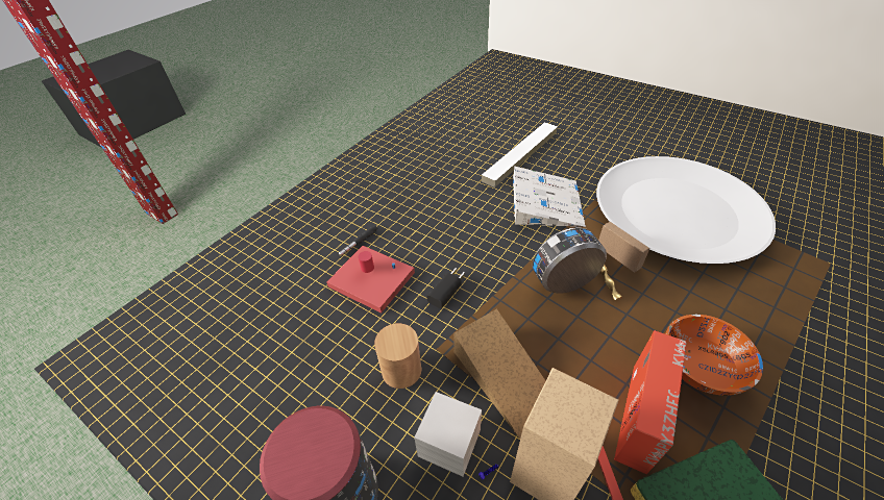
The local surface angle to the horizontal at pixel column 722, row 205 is 1°.
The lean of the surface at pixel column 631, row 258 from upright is 0°.
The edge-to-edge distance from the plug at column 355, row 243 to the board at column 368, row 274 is 0.5 in.
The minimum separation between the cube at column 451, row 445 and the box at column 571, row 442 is 1.6 in.
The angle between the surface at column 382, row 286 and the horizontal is 0°.
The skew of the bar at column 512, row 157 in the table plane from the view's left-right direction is 51°.
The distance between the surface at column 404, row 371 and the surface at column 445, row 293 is 4.9 in.
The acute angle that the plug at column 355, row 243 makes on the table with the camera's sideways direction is 50°.
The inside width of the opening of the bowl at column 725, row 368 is 3.4 in.
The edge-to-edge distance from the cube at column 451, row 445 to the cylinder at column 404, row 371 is 1.6 in.
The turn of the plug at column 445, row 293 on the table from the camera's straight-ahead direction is 36°.
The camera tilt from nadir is 44°.
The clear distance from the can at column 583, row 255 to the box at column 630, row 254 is 1.7 in.
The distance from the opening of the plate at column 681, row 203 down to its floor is 0.6 in.
